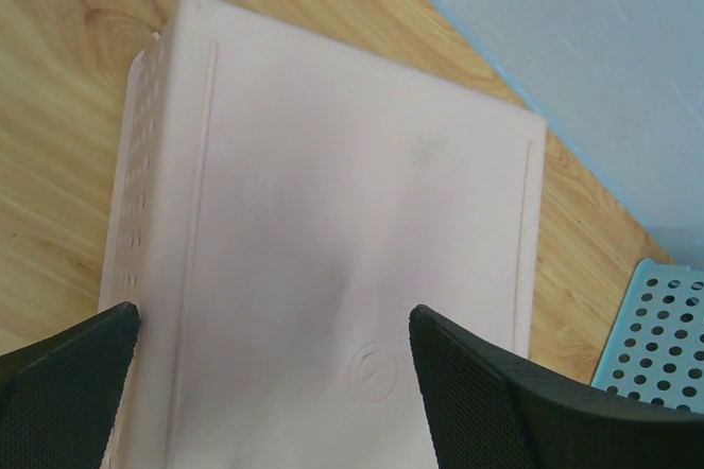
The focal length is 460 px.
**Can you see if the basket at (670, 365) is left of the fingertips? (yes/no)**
No

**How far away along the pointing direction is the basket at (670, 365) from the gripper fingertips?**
Around 79 millimetres

